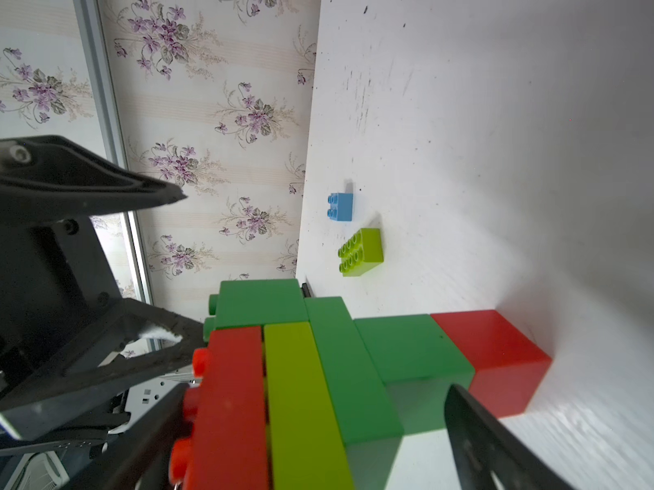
What's the depth of the yellow-green block at (293, 381) in this frame?

around 8.4 centimetres

Tell me the distance between the lime brick at (363, 252) and the yellow-green block at (293, 381).

around 17.6 centimetres

Looking at this photo, is the lime brick at (363, 252) or the point at (339, 318) farther from where the picture was taken?

the lime brick at (363, 252)

